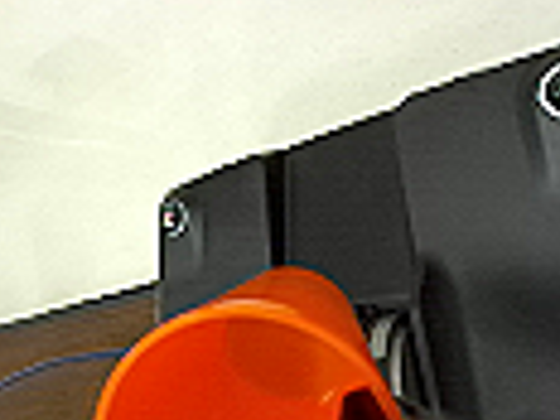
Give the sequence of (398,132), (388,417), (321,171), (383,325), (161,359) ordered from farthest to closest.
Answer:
(321,171) → (398,132) → (383,325) → (161,359) → (388,417)

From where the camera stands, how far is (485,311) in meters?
0.40

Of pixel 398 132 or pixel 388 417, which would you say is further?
pixel 398 132

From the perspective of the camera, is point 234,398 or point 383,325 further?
point 383,325

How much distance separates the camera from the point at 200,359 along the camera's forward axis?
5.80 inches

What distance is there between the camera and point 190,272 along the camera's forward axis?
659 mm

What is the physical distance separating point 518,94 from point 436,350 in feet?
0.86

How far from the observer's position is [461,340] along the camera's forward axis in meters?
0.41

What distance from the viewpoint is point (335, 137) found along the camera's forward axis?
0.60 meters

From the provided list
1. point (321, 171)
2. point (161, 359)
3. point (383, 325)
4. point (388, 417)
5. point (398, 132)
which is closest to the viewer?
point (388, 417)

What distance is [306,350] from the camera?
161 millimetres

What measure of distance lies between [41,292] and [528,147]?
3.658 feet

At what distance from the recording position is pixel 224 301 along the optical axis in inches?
5.42

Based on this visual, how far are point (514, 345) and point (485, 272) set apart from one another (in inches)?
2.74

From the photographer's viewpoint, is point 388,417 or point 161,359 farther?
point 161,359

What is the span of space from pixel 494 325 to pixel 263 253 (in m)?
0.29

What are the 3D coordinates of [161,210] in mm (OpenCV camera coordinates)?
(-182, 0, 690)

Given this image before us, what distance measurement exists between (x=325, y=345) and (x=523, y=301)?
1.020 ft

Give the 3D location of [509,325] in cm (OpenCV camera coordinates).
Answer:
(21.2, 10.7, 38.8)

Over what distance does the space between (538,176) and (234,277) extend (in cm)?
39.0

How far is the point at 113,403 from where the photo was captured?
12.9 centimetres

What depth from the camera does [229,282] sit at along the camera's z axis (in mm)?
607

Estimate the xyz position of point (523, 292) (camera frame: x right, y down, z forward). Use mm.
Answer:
(225, 76, 387)
